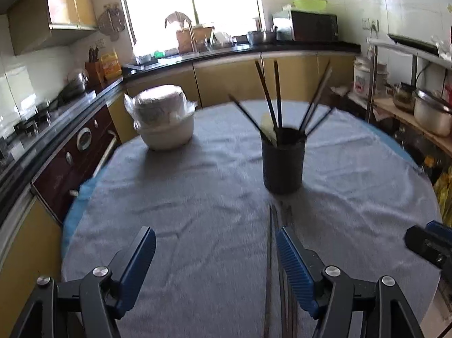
Based on the photo, the length of the dark cylindrical utensil holder is estimated at 12.0 centimetres.
The range from the camera to the dark chopstick at (268, 233) is 30.7 centimetres.
